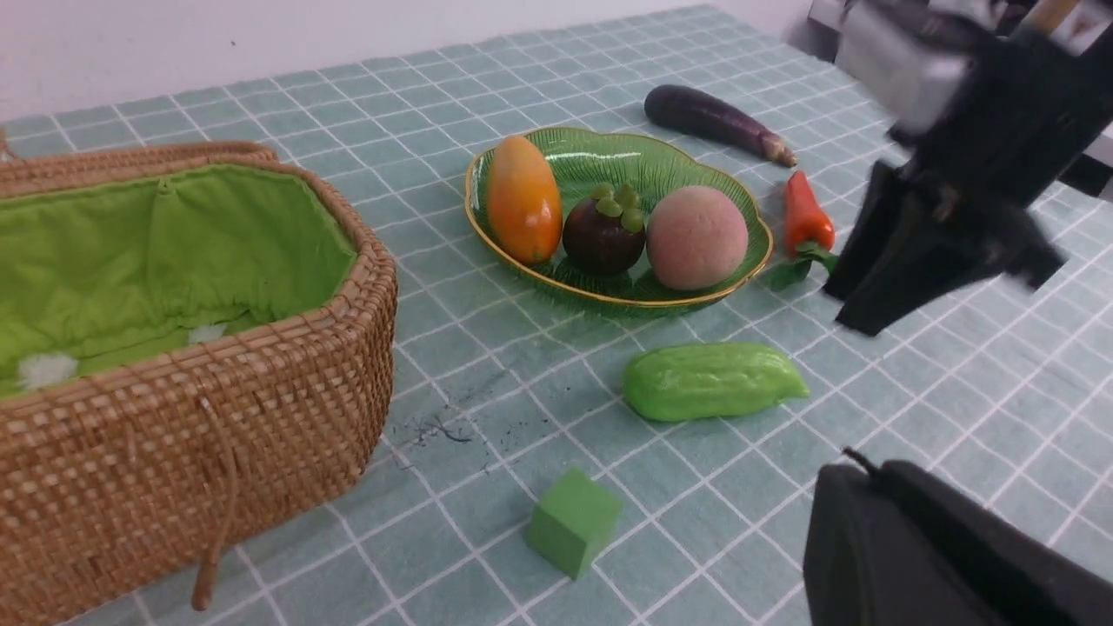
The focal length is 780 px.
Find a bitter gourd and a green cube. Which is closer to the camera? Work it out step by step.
Bitter gourd: pixel (693, 381), depth ~ 50.9 cm
Green cube: pixel (577, 511), depth ~ 41.7 cm
Comparison: 41.7 < 50.9
Answer: green cube
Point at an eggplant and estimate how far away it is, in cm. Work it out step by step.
Location: (685, 109)
Opposite edges: (646, 97), (783, 141)
Span in the image = sqrt((783 - 646)**2 + (141 - 97)**2) = 144 px
Actual span ~ 15.6 cm
Distance = focal length * actual span / span in the image = 780 * 15.6 / 144 = 84.5 cm
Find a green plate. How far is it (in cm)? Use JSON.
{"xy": [616, 157], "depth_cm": 74.1}
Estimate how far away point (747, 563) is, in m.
0.463
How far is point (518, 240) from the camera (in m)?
0.605
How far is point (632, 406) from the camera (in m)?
0.517
